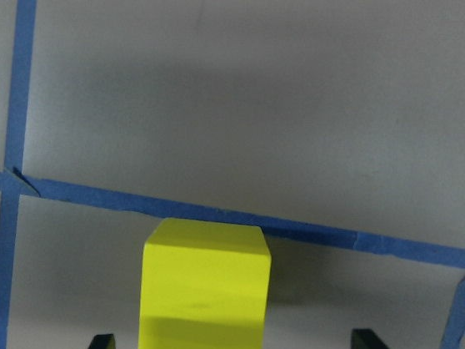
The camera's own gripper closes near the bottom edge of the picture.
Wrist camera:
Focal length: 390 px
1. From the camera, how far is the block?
About 15.2 cm from the camera.
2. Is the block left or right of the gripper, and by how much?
From here, 1.1 cm left.
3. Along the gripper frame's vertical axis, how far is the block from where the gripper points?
Looks like 2.3 cm up.
